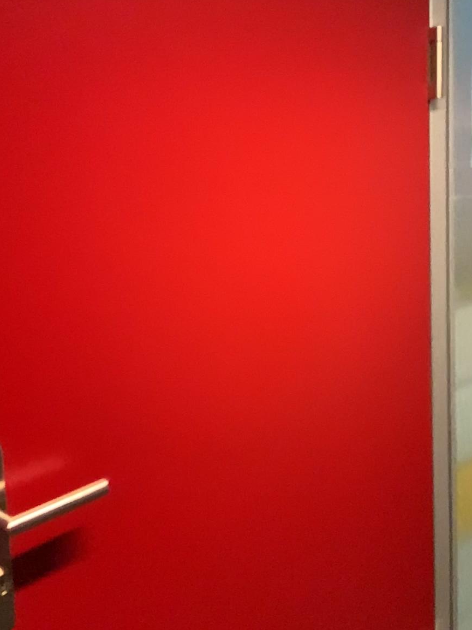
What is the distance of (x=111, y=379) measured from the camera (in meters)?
1.12

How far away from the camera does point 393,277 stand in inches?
58.6

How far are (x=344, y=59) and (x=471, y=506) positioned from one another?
111 centimetres

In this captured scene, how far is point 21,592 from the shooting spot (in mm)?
1068

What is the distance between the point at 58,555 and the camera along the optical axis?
3.59 ft

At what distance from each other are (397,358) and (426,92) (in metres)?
0.46

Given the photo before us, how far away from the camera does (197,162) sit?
3.80 feet

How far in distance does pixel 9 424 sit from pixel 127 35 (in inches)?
18.8

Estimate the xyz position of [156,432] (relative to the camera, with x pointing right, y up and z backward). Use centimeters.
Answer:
(-10, -15, -118)

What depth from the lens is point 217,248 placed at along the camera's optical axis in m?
1.21

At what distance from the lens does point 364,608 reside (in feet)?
5.07

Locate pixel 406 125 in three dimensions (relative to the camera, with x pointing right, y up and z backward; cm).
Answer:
(29, 32, -145)

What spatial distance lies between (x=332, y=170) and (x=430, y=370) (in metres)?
0.48

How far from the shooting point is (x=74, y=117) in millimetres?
1021

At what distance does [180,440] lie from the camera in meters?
1.21

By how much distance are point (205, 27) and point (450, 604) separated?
1.29 metres

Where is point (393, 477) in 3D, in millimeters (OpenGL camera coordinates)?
(278, -285, -1563)

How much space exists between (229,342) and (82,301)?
0.26 meters
